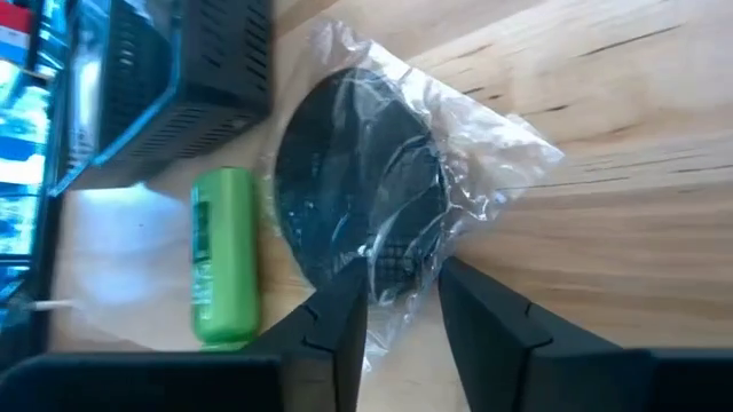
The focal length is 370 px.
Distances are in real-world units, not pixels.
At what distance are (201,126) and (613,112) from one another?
0.169 metres

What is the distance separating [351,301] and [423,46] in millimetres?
100

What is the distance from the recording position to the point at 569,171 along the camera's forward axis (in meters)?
0.097

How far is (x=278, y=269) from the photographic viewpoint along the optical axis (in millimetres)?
176

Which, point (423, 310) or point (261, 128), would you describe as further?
point (261, 128)

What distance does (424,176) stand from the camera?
0.115m

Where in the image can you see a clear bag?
[356, 196]

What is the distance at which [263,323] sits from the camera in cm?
17.9

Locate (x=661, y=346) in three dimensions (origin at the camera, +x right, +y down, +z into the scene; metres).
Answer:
(0.064, 0.031, 0.081)

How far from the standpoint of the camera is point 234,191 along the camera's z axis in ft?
0.602

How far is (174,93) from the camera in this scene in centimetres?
14.3

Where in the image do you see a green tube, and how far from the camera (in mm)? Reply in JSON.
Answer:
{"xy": [225, 254], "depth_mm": 174}

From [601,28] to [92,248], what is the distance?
48.3 cm

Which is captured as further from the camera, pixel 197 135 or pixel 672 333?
pixel 197 135

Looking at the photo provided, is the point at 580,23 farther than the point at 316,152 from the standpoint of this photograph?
No

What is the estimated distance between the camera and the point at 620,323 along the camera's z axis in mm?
86

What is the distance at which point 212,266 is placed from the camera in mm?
173

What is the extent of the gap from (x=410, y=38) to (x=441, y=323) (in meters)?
0.103

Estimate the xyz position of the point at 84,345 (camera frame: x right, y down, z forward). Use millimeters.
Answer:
(-300, 144, 380)
